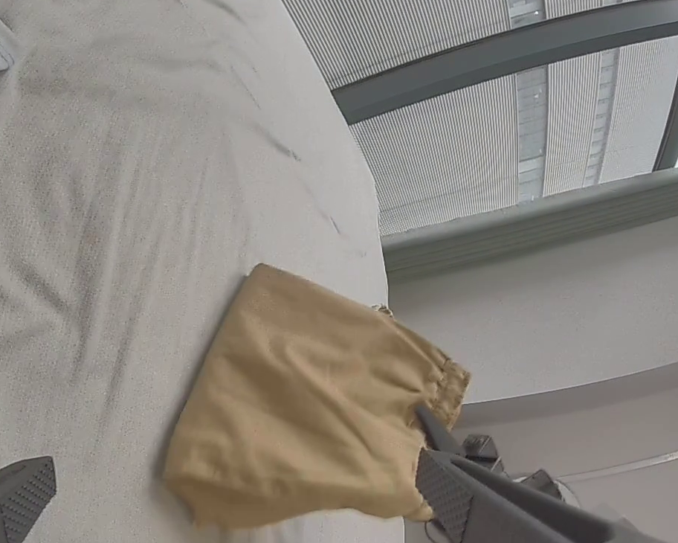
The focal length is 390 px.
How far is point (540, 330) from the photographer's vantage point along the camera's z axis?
76.69 inches

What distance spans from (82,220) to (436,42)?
58.39 inches

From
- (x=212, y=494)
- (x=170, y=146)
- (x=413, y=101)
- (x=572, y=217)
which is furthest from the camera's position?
(x=572, y=217)

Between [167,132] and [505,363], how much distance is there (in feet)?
6.586

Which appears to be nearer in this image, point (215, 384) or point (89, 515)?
point (89, 515)

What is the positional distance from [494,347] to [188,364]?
195.6 centimetres

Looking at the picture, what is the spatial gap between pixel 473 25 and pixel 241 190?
130.2 cm

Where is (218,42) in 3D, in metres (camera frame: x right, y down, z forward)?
(-0.152, -0.324, 0.473)

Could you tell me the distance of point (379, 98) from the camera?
55.22 inches

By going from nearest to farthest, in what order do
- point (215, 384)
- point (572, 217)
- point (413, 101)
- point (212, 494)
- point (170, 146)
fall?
1. point (212, 494)
2. point (215, 384)
3. point (170, 146)
4. point (413, 101)
5. point (572, 217)

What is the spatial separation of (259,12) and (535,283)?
188.2 cm

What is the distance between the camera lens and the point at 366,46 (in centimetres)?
132.2

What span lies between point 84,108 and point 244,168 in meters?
0.252

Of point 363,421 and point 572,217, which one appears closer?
point 363,421

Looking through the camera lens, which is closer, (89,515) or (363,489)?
(89,515)

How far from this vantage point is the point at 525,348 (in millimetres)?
1943

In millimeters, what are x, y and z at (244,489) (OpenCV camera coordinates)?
(-60, 155, 245)

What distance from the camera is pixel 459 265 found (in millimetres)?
2168

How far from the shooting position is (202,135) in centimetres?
39.4

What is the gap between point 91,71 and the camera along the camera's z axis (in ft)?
0.807

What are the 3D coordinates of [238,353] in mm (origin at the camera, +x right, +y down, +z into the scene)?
(-83, 70, 315)

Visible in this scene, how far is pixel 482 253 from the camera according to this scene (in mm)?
2086

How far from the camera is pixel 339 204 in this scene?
0.936 m
